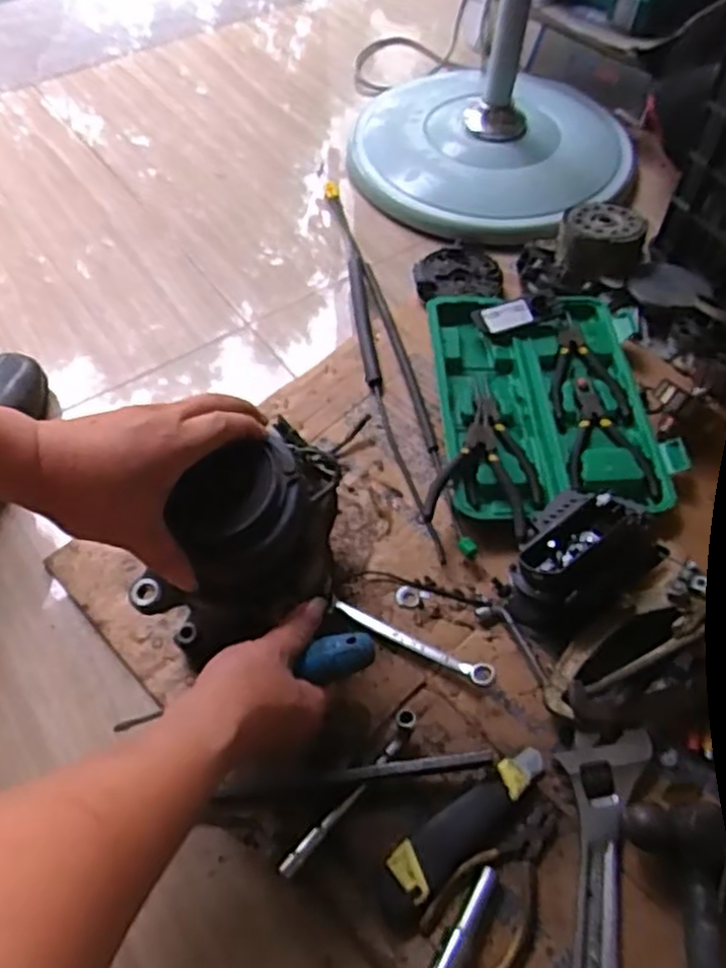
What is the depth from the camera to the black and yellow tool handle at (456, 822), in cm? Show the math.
Edge pixels: (399, 885), (538, 751)
Actual size across the line of sight: about 14.5 cm
Size in the image = sqrt((538 - 399)^2 + (885 - 751)^2) = 193 px
Focal length: about 730 px
Depth = focal length * actual size / size in the image = 730 * 14.5 / 193 = 54.8 cm
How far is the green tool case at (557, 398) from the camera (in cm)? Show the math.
Edge pixels: (444, 449), (686, 449)
Actual size across the line of sight: about 25.1 cm
Size in the image = 686 - 444 = 242 px
Depth = focal length * actual size / size in the image = 730 * 25.1 / 242 = 75.7 cm
